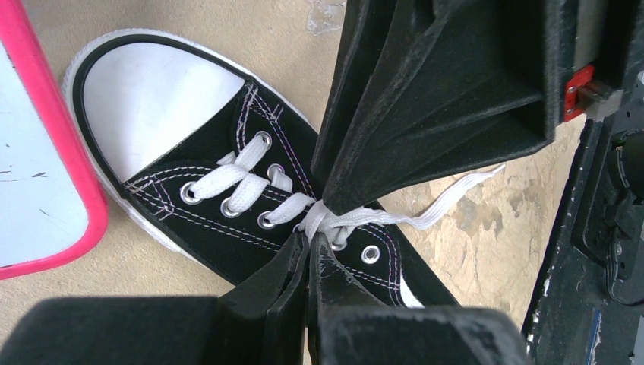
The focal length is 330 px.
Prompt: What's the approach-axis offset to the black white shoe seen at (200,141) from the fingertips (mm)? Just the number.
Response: 24

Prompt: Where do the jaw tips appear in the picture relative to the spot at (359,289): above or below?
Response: above

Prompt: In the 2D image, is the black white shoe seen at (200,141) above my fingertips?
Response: yes

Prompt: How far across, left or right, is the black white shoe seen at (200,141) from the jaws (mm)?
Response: 46 to the left

